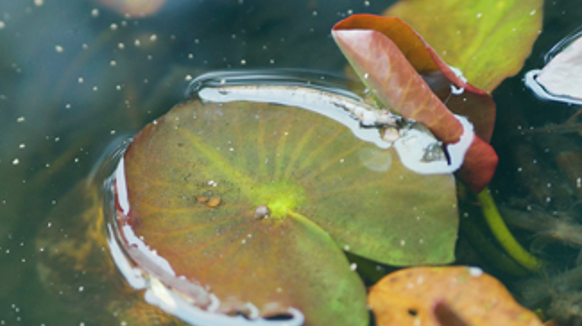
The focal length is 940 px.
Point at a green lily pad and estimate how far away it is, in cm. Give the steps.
Pixel: (280, 205)
Edge pixels: (119, 212), (455, 197)
Size in pixels = sqrt((455 - 119)**2 + (212 - 197)**2) = 336 px
Real size ~ 10.2 cm
Depth = focal length * real size / size in pixels = 940 * 10.2 / 336 = 28.5 cm
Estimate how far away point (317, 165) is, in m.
0.29
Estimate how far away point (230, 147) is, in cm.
29.4
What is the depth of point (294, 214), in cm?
28.2
